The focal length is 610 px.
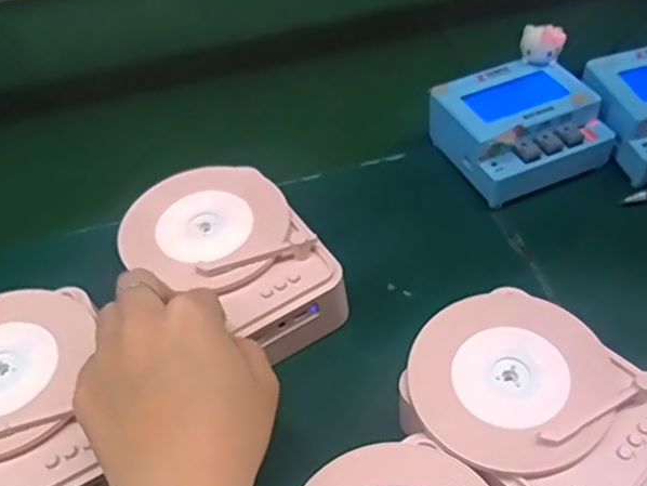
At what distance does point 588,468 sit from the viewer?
26.2 centimetres

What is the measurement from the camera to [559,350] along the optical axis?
0.303 meters

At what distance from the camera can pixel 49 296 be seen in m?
0.363

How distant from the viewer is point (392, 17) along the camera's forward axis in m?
0.604

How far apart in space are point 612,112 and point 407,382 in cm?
26.9

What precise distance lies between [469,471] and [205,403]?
12.2cm

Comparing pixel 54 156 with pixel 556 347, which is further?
pixel 54 156

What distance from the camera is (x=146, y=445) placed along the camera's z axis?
0.240 metres

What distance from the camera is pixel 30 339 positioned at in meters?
0.345

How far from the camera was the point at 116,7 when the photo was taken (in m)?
0.833

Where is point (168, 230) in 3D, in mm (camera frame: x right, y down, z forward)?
(-92, -6, 388)

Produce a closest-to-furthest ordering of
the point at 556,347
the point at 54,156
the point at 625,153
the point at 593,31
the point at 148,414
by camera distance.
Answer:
1. the point at 148,414
2. the point at 556,347
3. the point at 625,153
4. the point at 54,156
5. the point at 593,31

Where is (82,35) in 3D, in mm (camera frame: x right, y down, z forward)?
(-300, -255, 862)

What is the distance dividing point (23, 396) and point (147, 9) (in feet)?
2.005

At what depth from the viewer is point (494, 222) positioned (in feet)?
1.428

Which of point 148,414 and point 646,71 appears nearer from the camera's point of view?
point 148,414

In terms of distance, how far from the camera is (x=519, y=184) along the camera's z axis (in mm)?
426

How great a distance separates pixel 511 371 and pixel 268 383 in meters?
0.121

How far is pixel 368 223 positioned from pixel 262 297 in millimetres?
122

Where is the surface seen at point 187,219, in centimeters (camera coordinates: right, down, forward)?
(-8.2, -1.2, 39.4)

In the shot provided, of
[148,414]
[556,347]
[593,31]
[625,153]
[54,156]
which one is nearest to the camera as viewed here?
[148,414]

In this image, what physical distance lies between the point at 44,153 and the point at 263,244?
0.256 m

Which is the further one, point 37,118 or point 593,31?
point 593,31
